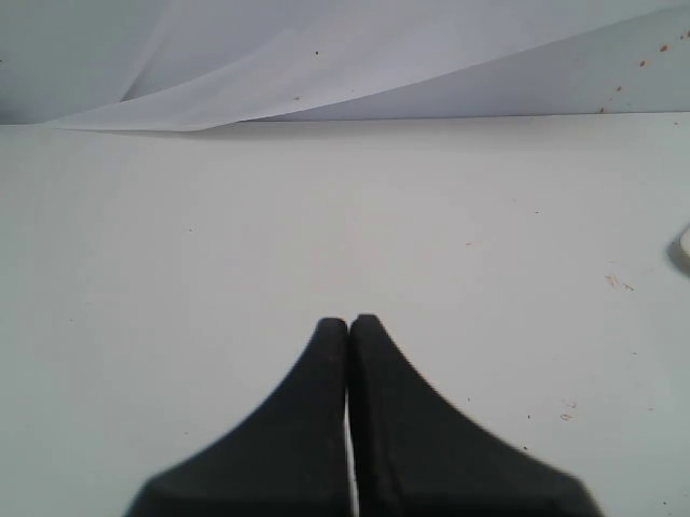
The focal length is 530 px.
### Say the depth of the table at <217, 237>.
around 18.7 in

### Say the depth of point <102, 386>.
around 13.5 in

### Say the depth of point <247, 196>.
around 21.1 in

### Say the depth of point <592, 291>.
around 15.4 in

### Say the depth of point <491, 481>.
around 2.4 in

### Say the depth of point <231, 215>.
around 19.9 in

